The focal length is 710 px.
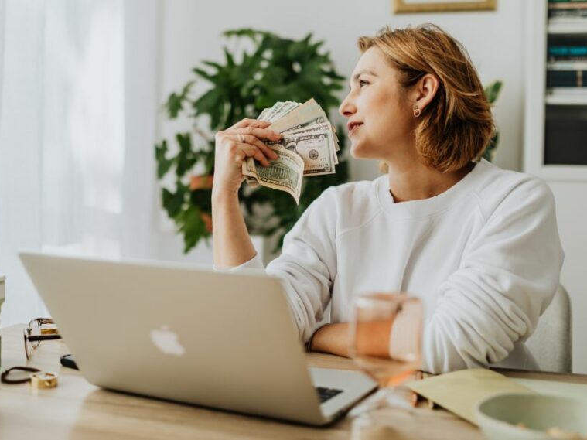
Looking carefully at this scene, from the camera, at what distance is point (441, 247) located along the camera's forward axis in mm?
1421

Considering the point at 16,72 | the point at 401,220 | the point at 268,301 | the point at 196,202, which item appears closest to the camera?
the point at 268,301

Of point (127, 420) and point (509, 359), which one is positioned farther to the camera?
point (509, 359)

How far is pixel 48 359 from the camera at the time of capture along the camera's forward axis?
1121mm

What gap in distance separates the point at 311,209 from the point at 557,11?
175 cm

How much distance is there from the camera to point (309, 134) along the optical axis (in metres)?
1.50

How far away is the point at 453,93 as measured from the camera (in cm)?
146

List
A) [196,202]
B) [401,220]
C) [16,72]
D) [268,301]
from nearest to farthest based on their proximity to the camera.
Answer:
[268,301] → [401,220] → [16,72] → [196,202]

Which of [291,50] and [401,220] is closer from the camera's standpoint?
[401,220]

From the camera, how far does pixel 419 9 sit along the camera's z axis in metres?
3.21

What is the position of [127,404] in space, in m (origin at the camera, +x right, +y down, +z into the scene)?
(-0.21, 0.23, 0.88)

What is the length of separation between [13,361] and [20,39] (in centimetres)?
155

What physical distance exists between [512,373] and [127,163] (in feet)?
7.75

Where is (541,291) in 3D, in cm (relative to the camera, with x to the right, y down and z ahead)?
(42, 12, 120)

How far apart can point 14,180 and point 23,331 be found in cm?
114

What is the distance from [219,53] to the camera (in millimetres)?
3539

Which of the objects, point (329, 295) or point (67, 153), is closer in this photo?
point (329, 295)

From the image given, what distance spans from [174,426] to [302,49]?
8.07 ft

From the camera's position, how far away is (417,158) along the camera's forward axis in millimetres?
1513

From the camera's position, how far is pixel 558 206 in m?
2.78

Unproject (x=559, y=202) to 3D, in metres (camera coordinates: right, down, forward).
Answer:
(1.03, -0.07, 2.78)

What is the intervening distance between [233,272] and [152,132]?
2.78 m

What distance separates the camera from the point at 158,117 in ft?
11.3
